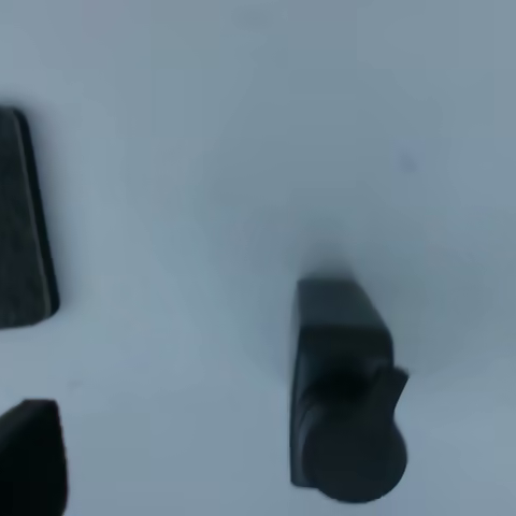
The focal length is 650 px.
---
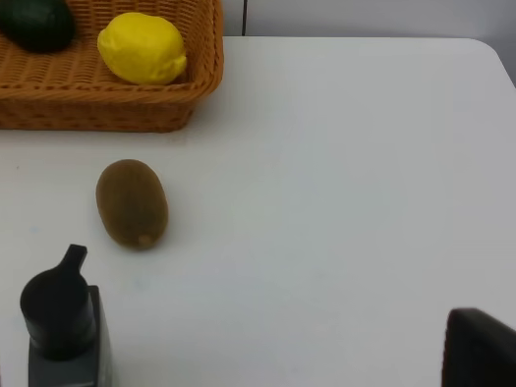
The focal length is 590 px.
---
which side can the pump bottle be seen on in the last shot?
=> Left.
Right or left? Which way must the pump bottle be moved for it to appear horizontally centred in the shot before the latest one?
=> Left.
